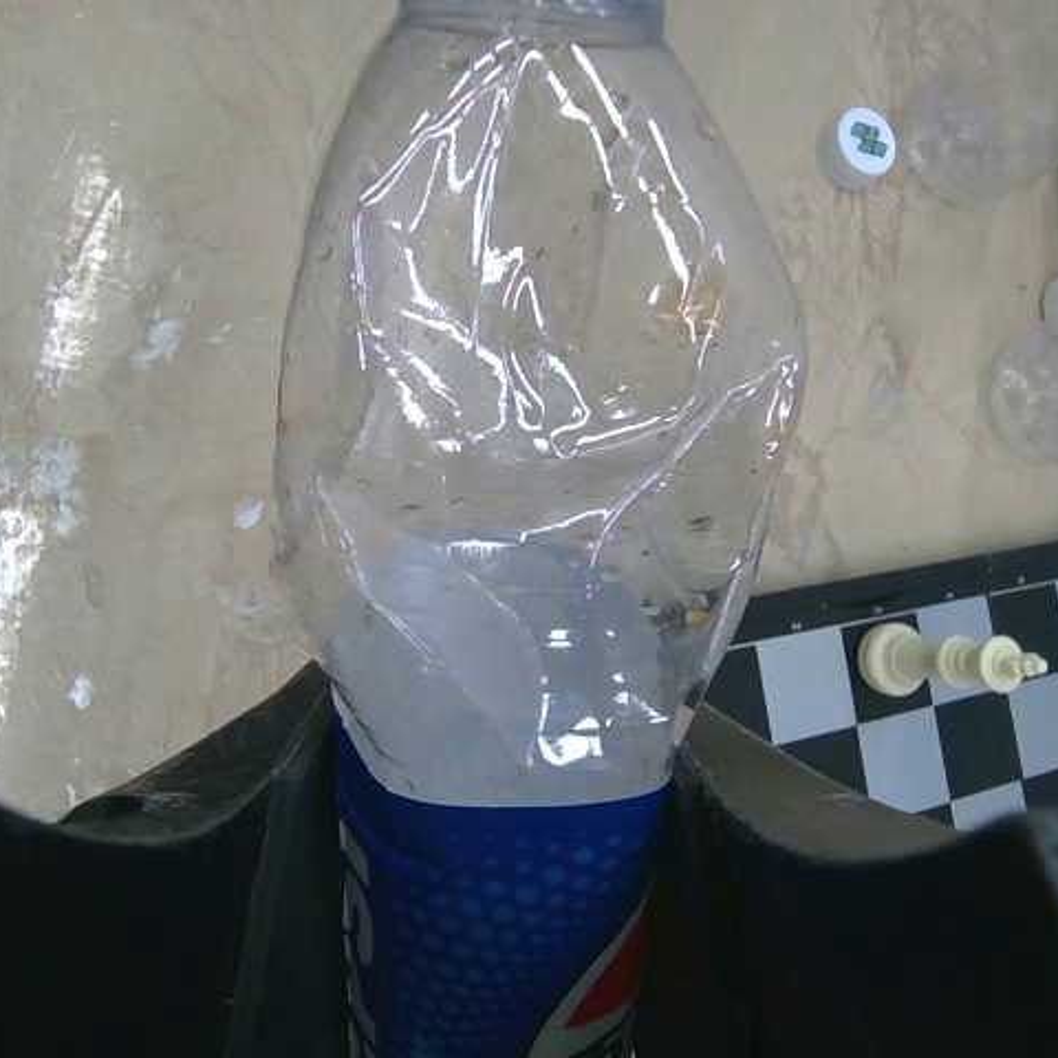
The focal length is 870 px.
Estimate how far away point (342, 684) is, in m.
0.079
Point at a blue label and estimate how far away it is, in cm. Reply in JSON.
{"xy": [483, 913], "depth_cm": 8.5}
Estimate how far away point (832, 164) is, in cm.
34.9
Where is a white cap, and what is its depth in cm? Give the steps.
Position in the image: (860, 142)
Opposite edges: (825, 172), (889, 126)
Size in pixels = sqrt((889 - 825)^2 + (172 - 126)^2) = 79 px
Real size: about 3.3 cm
Depth = focal length * real size / size in pixels = 870 * 3.3 / 79 = 36.3 cm
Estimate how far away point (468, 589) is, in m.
0.074
